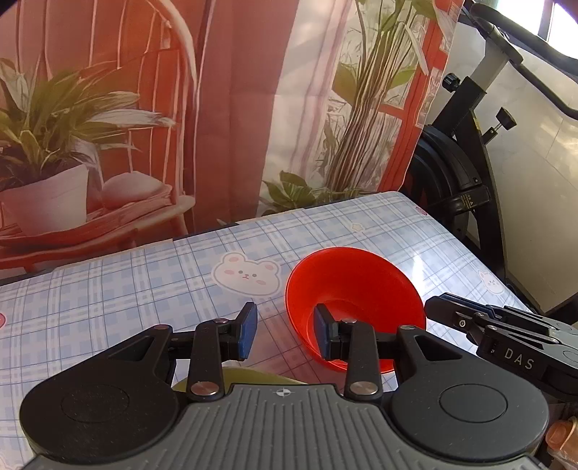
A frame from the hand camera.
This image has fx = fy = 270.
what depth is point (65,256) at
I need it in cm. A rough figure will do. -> 30
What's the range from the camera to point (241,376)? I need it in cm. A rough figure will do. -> 15
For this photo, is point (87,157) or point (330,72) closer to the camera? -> point (87,157)
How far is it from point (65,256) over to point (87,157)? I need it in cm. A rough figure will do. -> 16
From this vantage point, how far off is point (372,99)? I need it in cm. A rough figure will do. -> 40
